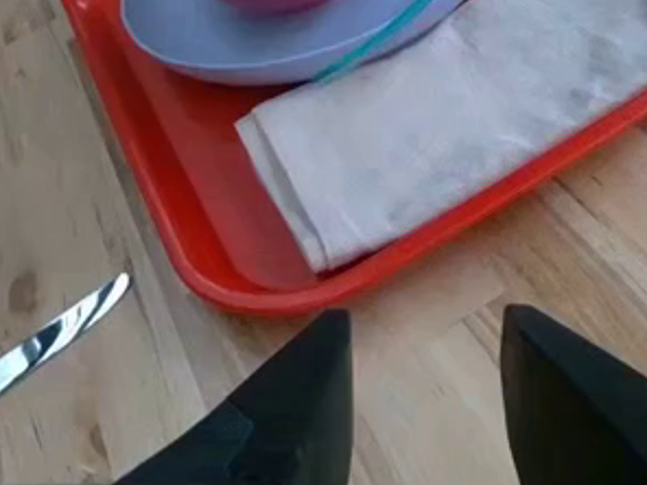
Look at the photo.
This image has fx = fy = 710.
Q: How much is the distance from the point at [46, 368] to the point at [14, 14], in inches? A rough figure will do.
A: roughly 15 in
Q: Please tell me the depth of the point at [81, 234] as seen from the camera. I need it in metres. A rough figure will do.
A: roughly 0.38 m
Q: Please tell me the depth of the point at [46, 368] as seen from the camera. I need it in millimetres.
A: roughly 329 mm
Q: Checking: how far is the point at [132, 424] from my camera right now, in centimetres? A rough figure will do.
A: roughly 30 cm
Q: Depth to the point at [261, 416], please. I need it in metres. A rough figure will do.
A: roughly 0.07 m
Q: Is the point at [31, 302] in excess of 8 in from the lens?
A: yep
